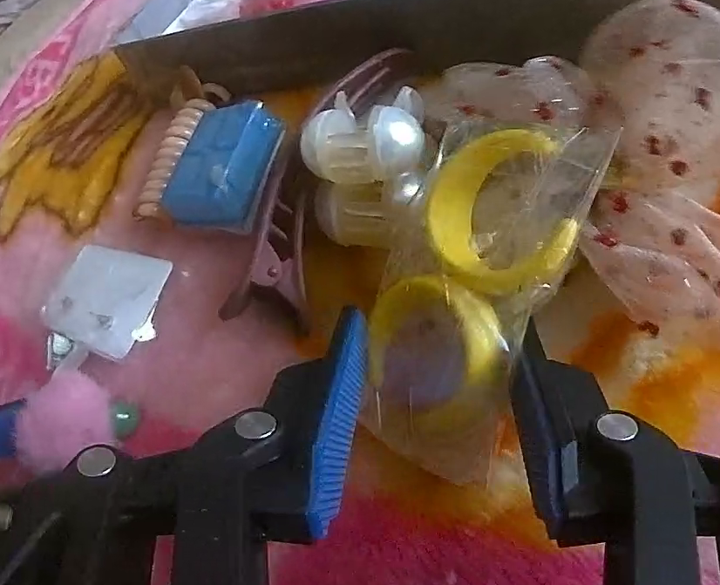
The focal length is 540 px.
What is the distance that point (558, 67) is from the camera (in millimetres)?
128

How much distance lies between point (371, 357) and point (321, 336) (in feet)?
0.107

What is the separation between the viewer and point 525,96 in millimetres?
127

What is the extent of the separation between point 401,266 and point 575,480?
0.067 metres

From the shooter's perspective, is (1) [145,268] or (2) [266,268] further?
(1) [145,268]

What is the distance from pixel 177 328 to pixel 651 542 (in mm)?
157

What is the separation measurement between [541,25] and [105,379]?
0.195m

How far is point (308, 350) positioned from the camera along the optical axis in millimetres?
154

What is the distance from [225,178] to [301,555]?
11.2 centimetres

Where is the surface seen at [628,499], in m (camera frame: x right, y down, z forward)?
(0.036, 0.031, 0.064)

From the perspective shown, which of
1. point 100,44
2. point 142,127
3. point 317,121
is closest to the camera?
point 317,121

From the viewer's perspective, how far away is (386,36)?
171 mm

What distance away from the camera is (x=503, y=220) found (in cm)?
11.1

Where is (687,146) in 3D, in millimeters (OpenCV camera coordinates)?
(77, -32, 106)

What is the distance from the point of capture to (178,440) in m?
0.156

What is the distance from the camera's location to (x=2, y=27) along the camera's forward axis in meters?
0.823

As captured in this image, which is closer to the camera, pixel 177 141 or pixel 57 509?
pixel 57 509

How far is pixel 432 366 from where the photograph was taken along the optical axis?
0.113 m

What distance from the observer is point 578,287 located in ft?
0.427

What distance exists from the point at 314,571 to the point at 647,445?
88mm

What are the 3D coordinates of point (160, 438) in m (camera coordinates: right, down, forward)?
(-0.064, 0.048, 0.159)

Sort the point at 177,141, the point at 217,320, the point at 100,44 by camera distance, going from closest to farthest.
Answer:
the point at 217,320 → the point at 177,141 → the point at 100,44
